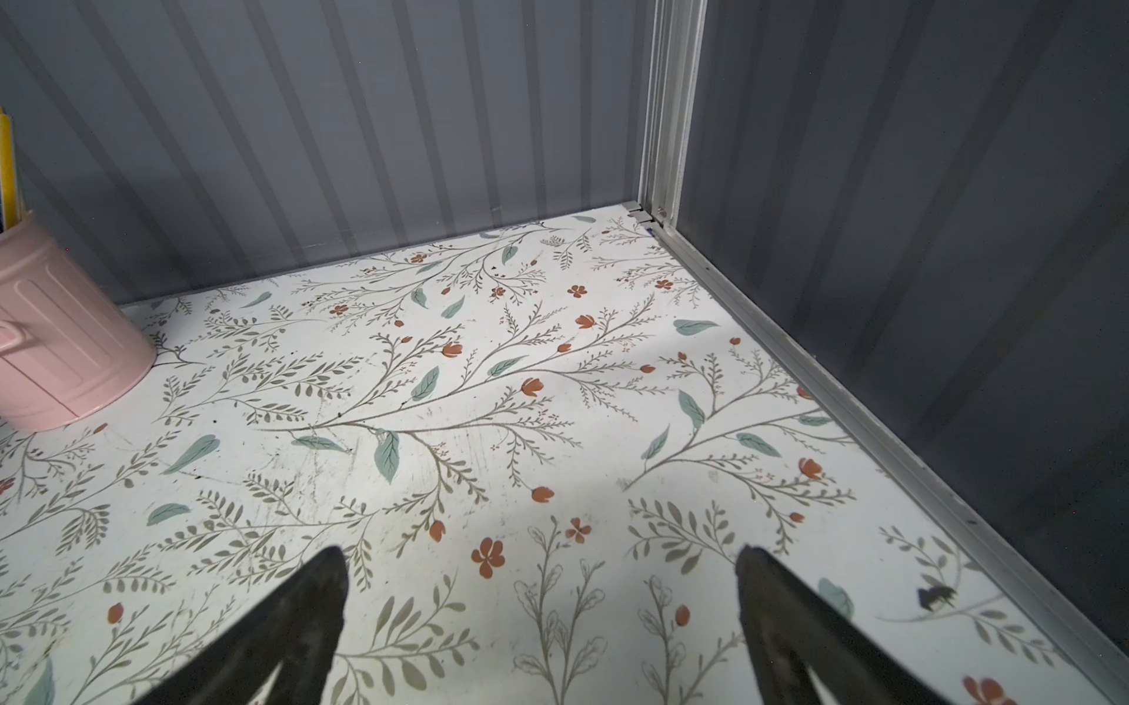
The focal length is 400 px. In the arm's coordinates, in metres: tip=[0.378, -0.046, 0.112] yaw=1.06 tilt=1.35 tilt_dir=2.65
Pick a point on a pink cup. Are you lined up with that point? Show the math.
Pink cup: pixel (76, 356)
Where the gripper would land if lowered vertically: (555, 686)
Offset right in the picture ≈ -0.322 m
Offset up in the picture ≈ 0.166 m
Picture right, in the arm's axes = (cos(yaw), sin(yaw)) = (cos(1.06), sin(1.06)) = (0.489, 0.872)
Picture up, in the arm's axes = (-sin(yaw), cos(yaw)) = (-0.872, 0.489)
Move = offset right × picture right + offset up × picture up = -0.322 × (0.489, 0.872) + 0.166 × (-0.872, 0.489) = (-0.302, -0.200) m
New position = tip + move = (0.378, -0.046) + (-0.302, -0.200) = (0.076, -0.246) m
Length of the move = √((-0.302)² + (-0.200)²) = 0.362 m
Lined up (within 0.02 m)? 0.362 ≥ 0.02, so no
